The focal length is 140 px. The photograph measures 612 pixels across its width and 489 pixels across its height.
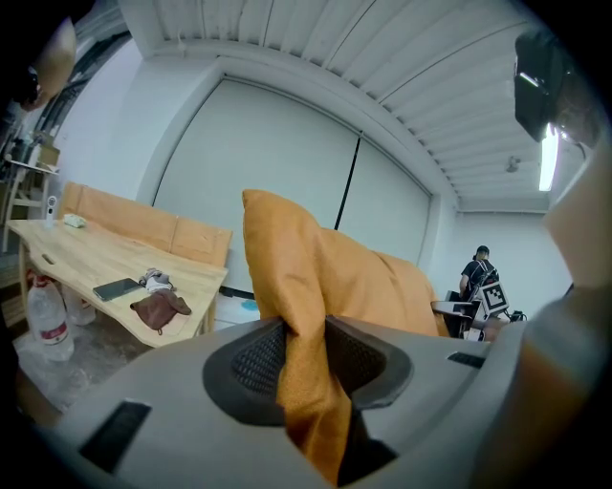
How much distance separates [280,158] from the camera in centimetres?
124.0

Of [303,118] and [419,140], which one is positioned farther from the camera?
[419,140]

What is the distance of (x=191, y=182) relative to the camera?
102.0 cm

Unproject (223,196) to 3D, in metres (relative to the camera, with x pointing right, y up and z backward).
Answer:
(-0.707, 0.433, -1.125)

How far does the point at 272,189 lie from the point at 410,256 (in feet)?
7.217

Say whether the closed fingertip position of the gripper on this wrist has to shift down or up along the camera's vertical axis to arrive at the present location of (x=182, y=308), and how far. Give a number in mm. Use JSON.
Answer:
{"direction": "down", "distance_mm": 141}

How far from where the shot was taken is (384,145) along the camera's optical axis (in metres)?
1.553

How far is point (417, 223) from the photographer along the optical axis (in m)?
1.970

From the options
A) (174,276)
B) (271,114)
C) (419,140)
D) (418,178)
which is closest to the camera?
(174,276)

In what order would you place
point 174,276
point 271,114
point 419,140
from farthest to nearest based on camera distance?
point 419,140
point 271,114
point 174,276

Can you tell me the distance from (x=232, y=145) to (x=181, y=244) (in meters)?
0.971

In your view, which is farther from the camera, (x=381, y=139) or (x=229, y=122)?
(x=381, y=139)

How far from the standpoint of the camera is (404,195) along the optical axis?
1817mm

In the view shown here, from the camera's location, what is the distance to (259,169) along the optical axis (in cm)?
119.6

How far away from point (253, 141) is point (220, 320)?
63.09 inches

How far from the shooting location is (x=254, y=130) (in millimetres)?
1129

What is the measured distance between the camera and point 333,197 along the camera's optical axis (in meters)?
1.452

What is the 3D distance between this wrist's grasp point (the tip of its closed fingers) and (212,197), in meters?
1.359

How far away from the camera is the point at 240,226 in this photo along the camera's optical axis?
47.26 inches

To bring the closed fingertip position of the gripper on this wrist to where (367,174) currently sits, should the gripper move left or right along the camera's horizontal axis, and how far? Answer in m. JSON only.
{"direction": "right", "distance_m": 0.751}

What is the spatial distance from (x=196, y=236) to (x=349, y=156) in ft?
5.601

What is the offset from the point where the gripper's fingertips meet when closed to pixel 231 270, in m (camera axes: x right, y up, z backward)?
(-0.661, -0.170, -1.100)

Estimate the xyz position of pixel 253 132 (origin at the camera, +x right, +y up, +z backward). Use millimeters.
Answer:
(-485, 1087, -1129)

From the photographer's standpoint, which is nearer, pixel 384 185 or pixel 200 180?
pixel 200 180

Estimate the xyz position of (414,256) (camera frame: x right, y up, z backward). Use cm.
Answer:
(177.5, -17.0, -201.7)

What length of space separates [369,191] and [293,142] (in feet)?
3.363

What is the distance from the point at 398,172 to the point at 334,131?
1103 mm
